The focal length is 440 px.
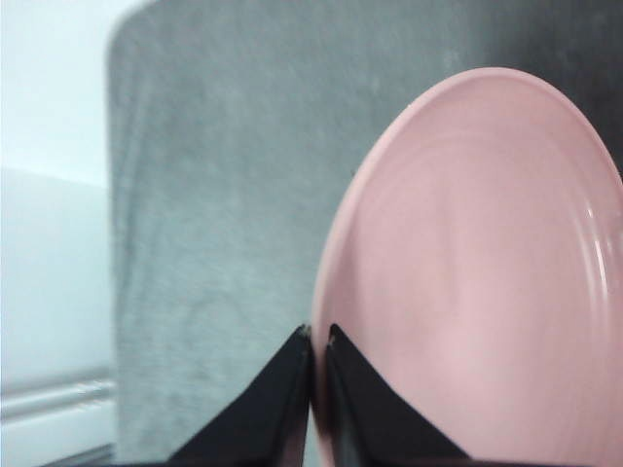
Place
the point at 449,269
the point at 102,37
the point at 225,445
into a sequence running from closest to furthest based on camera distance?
the point at 225,445, the point at 449,269, the point at 102,37

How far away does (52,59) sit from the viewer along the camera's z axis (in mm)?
637

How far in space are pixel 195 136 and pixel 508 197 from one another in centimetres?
39.0

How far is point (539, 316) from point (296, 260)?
0.24m

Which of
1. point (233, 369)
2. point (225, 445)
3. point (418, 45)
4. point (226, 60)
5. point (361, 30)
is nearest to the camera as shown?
point (225, 445)

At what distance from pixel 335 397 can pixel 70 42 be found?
696 millimetres

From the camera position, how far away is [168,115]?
53.5 centimetres

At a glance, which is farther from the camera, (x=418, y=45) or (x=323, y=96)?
(x=323, y=96)

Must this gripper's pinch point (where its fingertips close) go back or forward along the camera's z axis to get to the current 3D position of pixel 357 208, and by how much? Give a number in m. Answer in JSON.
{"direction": "forward", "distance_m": 0.036}

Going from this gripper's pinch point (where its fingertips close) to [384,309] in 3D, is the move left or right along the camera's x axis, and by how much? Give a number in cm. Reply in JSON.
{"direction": "right", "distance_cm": 2.4}

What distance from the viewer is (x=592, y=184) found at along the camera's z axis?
22.5 centimetres

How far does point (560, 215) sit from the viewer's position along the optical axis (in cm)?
22.5

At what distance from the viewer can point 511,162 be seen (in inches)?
8.22

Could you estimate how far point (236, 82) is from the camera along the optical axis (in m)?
0.48

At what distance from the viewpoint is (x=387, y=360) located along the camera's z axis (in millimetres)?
168

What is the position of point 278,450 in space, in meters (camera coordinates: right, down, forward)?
(-0.007, 0.037, 0.076)

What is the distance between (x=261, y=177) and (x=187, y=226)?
0.12 metres

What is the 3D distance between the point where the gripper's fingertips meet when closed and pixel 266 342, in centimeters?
32.0

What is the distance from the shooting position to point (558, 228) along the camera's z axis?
225 millimetres

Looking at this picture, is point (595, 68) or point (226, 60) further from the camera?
point (226, 60)

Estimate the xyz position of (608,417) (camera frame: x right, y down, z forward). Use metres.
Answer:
(0.143, 0.091, 0.219)

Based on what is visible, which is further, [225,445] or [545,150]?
[545,150]

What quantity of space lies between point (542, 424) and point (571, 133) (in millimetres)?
139

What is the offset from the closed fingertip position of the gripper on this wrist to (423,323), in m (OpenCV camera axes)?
(0.042, 0.007, 0.060)

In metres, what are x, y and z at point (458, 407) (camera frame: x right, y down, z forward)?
(0.059, 0.074, 0.189)

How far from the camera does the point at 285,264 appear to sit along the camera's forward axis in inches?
16.78

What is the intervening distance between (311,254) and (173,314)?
19.3 cm
